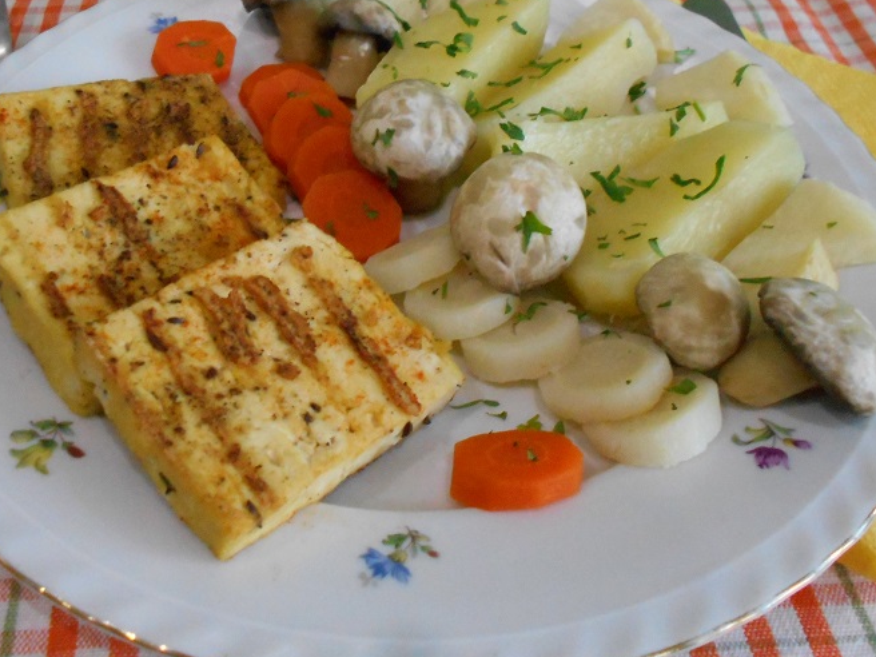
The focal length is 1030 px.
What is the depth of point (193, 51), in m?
0.295
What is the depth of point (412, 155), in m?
0.246
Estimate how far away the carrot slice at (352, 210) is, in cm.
25.1
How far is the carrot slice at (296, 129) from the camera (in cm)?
27.4
